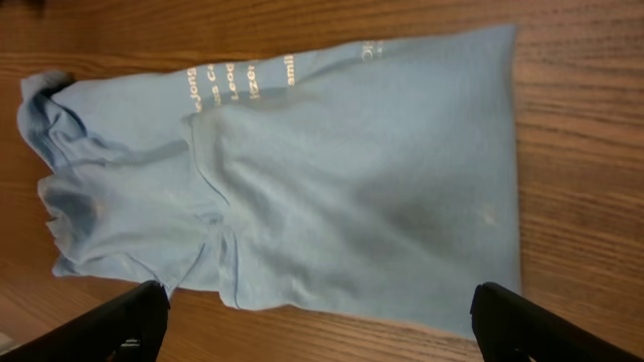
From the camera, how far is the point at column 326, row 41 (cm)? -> about 22.7 cm
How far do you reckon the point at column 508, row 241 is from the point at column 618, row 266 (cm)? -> about 5.4 cm
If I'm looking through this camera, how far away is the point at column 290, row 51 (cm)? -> about 23.9 cm
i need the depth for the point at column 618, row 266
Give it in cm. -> about 17.7 cm
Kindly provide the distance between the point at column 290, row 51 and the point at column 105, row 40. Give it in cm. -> about 21.2 cm
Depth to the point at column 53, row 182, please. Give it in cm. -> about 33.4 cm
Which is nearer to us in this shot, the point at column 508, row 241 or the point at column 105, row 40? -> the point at column 508, row 241
